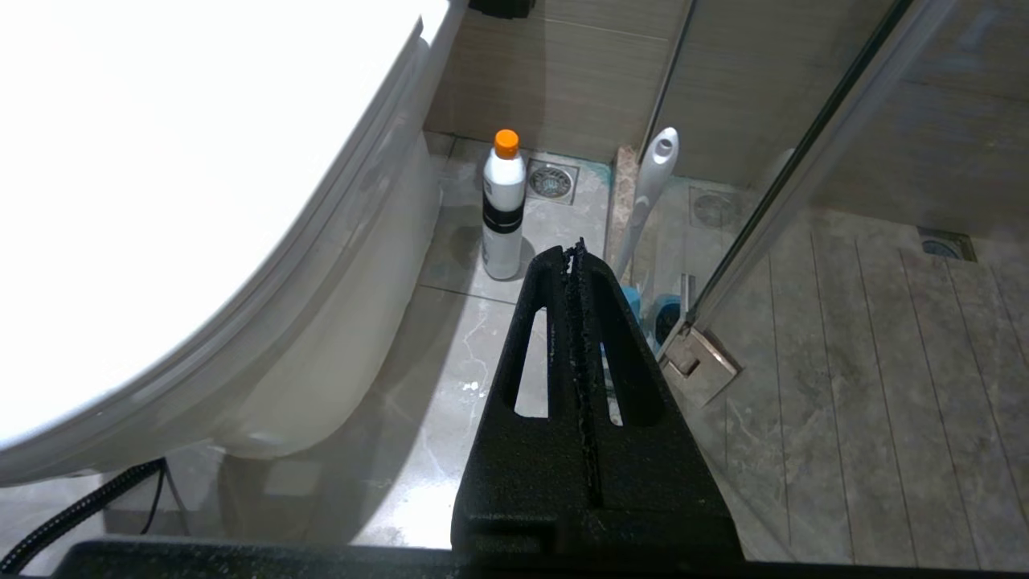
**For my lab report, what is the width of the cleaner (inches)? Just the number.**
2.3

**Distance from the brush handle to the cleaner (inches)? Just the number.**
11.1

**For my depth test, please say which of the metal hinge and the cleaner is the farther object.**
cleaner

